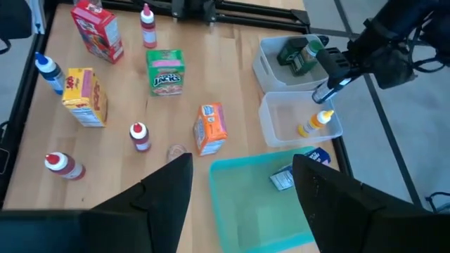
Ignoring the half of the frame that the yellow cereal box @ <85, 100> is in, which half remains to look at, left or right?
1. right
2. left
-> 1. right
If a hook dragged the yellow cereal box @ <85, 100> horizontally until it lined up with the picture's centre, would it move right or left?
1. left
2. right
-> 2. right
